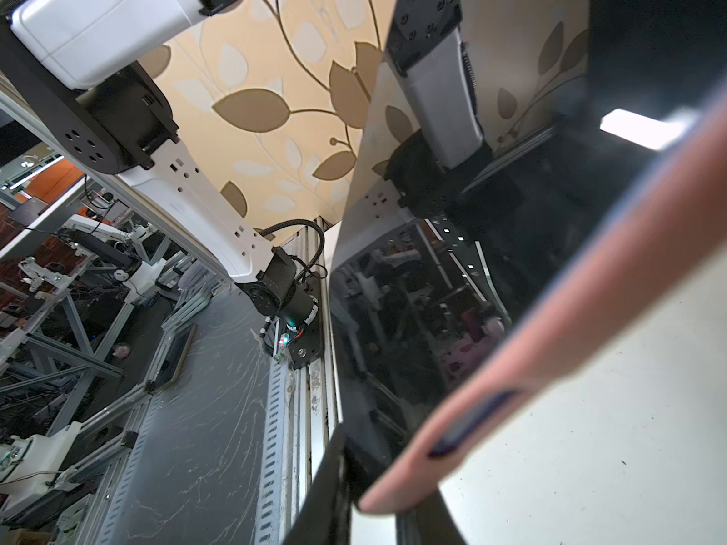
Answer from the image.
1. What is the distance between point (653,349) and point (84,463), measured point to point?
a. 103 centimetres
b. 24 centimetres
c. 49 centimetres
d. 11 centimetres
a. 103 centimetres
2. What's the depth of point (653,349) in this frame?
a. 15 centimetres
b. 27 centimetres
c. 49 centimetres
b. 27 centimetres
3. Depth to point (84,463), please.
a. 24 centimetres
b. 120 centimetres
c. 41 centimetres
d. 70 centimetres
d. 70 centimetres
